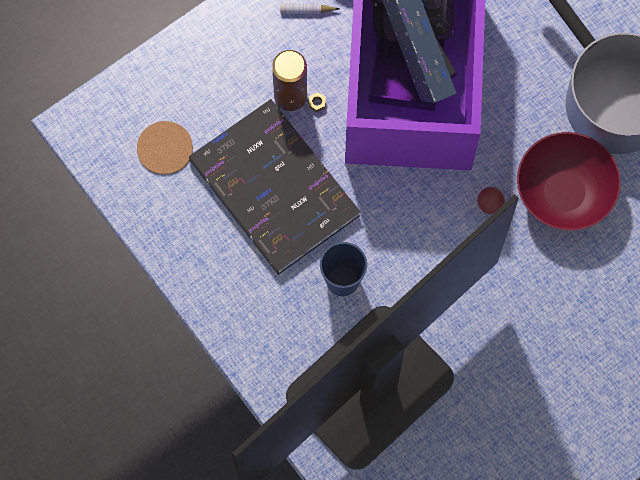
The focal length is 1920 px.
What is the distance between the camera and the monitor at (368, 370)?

approx. 2.67 metres

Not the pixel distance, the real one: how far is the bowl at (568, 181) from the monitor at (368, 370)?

approx. 0.54 metres

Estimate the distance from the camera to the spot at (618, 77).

approx. 3.06 metres

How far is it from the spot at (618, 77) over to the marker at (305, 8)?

approx. 0.51 metres

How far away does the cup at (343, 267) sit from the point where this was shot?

approx. 2.97 metres

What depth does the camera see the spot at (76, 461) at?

approx. 3.64 metres

